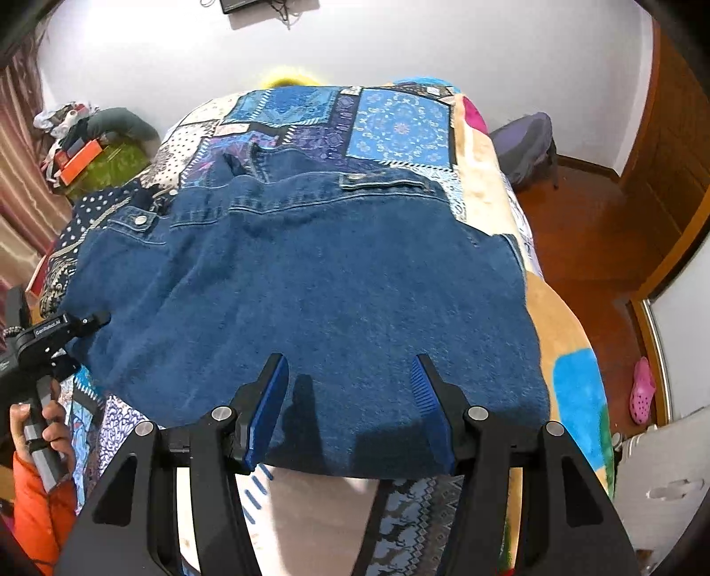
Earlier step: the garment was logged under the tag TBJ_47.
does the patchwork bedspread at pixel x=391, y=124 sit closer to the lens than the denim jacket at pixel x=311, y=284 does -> no
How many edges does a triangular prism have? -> Nine edges
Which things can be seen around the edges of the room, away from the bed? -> A curtain, a pile of belongings, a dark bag, a wooden door and a pink clog.
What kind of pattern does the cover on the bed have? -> It is a patchwork of differently coloured and printed pieces, many of them blue, white and cream.
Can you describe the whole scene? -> A blue denim garment is spread out on a bed with a patchwork cover, with black gripper jaws in the foreground. At the left, a hand with an orange sleeve holds another black gripper near the garment. The room has pale walls, a reddish-brown floor and a wooden door on the right.
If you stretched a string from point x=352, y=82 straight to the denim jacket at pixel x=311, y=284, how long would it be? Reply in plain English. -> distance from point x=352, y=82 to the denim jacket at pixel x=311, y=284 is roughly 1.294 m
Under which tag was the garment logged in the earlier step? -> TBJ_47
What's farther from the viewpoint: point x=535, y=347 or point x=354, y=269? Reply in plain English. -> Of point x=535, y=347 and point x=354, y=269, the camera is farther from point x=354, y=269.
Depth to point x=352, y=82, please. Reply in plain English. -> The picture puts point x=352, y=82 at a depth of 1.009 m.
